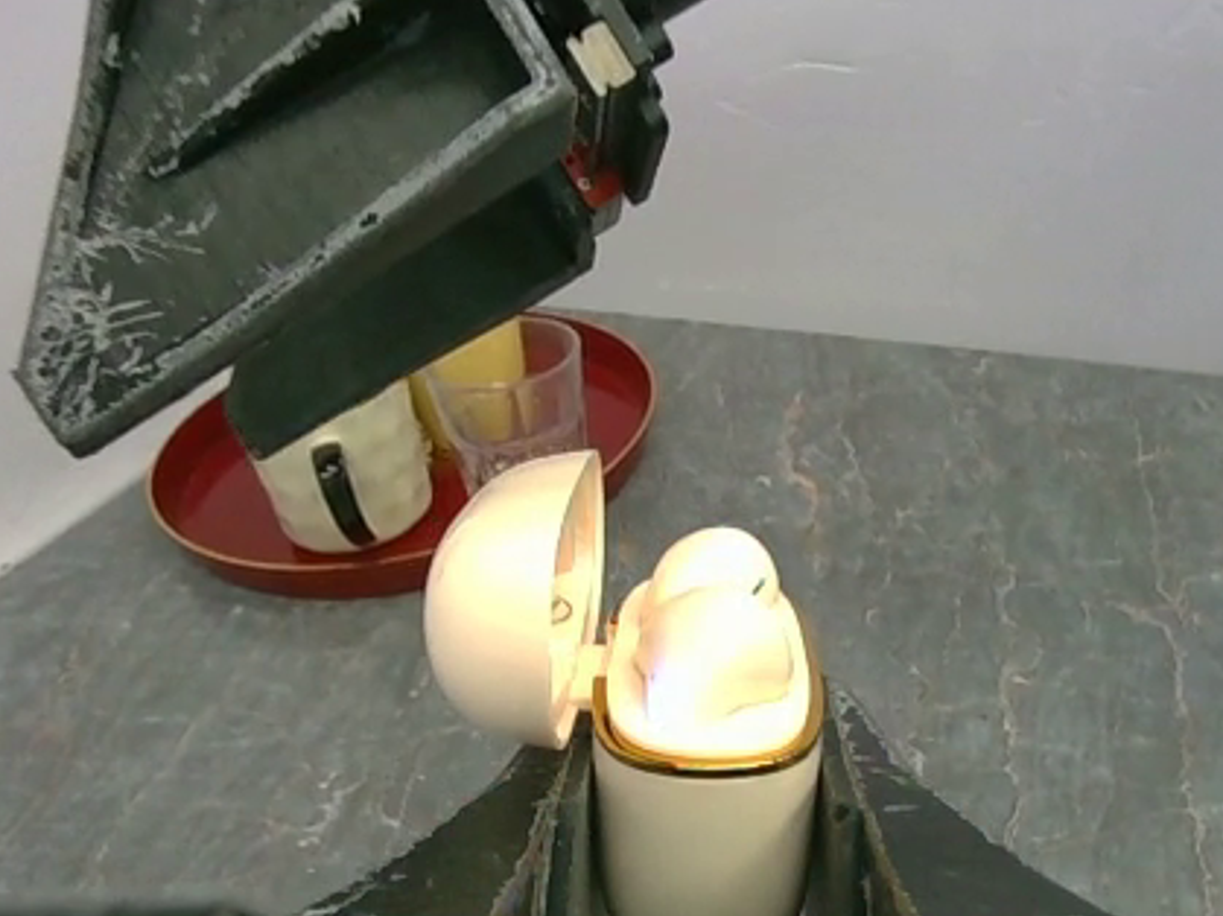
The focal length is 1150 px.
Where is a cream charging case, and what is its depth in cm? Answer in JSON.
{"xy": [701, 681], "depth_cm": 11.0}
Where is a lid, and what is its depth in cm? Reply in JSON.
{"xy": [515, 584], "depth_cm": 11.8}
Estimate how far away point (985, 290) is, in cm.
76.0
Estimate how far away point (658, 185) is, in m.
0.810
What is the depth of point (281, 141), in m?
0.143
